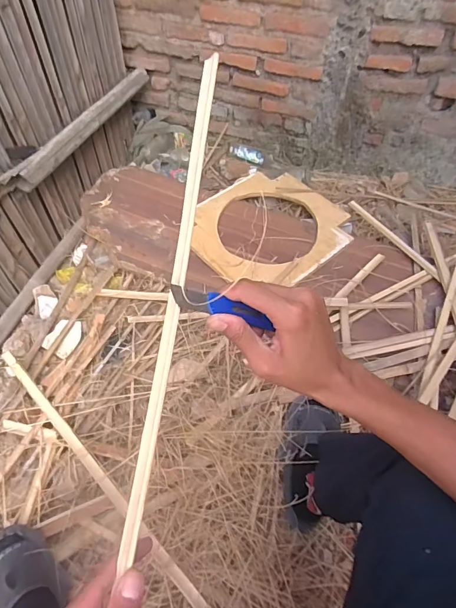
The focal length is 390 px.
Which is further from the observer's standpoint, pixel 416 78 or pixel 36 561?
pixel 416 78

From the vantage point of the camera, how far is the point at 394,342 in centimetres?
100.0

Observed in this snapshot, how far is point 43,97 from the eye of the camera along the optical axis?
1071 millimetres

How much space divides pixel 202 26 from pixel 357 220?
82.9cm

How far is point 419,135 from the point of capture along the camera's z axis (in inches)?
54.09

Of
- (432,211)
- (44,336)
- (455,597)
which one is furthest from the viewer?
(432,211)

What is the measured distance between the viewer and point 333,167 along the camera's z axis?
1.52 meters

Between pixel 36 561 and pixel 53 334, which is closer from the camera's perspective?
pixel 36 561

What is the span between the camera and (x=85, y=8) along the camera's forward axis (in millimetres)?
1131

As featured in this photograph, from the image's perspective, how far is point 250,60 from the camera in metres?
1.34

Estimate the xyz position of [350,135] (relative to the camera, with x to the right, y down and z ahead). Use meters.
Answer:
(0.444, -0.611, 1.423)

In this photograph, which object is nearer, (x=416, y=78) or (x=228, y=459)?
(x=228, y=459)

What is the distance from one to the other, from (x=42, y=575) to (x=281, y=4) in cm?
158.6

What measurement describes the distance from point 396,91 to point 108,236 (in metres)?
1.07

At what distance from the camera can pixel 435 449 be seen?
0.35 metres

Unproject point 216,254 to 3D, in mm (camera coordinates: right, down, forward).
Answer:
(-35, -150, 1195)

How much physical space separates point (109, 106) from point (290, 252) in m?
0.76

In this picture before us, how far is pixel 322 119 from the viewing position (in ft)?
4.61

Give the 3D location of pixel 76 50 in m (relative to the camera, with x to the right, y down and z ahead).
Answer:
(-0.441, -0.738, 1.140)

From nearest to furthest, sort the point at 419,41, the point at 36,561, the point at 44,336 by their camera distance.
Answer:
the point at 36,561 → the point at 44,336 → the point at 419,41

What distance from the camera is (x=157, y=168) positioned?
1525 mm

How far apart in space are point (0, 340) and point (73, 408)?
0.947 feet

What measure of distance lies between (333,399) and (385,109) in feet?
4.33
